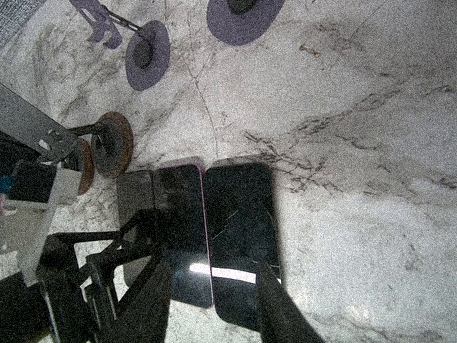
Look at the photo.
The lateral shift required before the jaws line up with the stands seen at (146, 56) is 8 centimeters to the left.
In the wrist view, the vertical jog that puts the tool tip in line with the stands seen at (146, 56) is 9 centimeters up.
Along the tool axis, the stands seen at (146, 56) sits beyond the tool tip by 22 centimeters.
